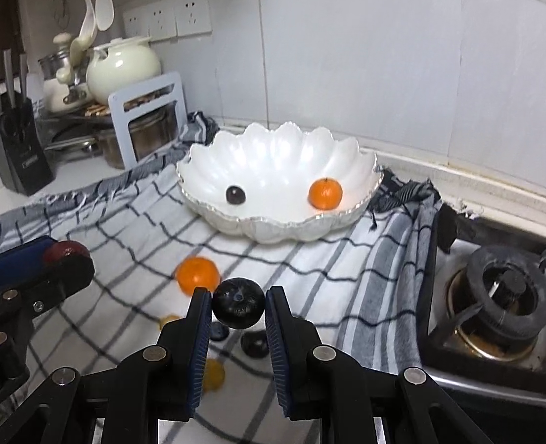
### So is the round dark fruit seen at (237,301) further from the camera than 2.6 in, would you say?
Options: Yes | No
Yes

### How far into the scene is the spot at pixel (224,46), counting from the camera?
Options: 20 in | 39 in
20 in

### Need to know the nearer one: the spot at pixel (45,0) or the spot at pixel (91,391).
Options: the spot at pixel (91,391) | the spot at pixel (45,0)
the spot at pixel (91,391)

### nearer the camera? the spot at pixel (329,236) or the spot at pixel (298,337)
Options: the spot at pixel (298,337) | the spot at pixel (329,236)
the spot at pixel (298,337)

### Tell me the distance between the camera and the spot at pixel (312,343). Give it in inches. Round it.
3 in

### How far back from the lens is the spot at pixel (233,338)?
Options: 8 in | 11 in
11 in

### The round dark fruit seen at (237,301) and the spot at pixel (91,391): distance?
Options: 2 in | 3 in
3 in

